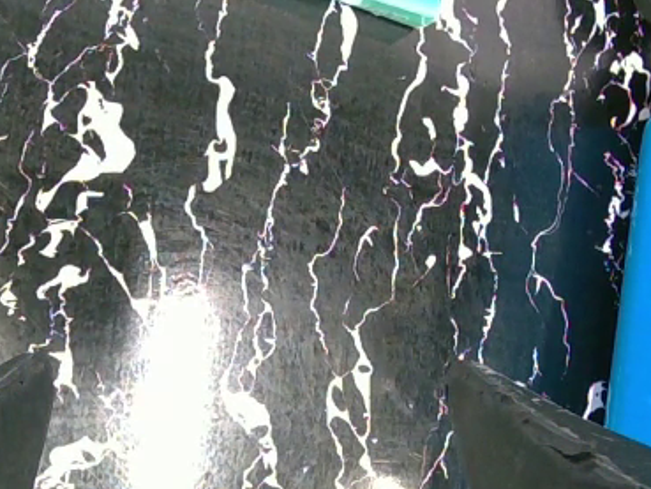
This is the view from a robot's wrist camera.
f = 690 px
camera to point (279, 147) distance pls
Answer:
around 328 millimetres
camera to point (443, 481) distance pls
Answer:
around 366 millimetres
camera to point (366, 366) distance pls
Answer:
around 347 millimetres
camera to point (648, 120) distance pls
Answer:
around 407 millimetres
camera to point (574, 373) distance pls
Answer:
around 403 millimetres
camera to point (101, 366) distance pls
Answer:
around 292 millimetres
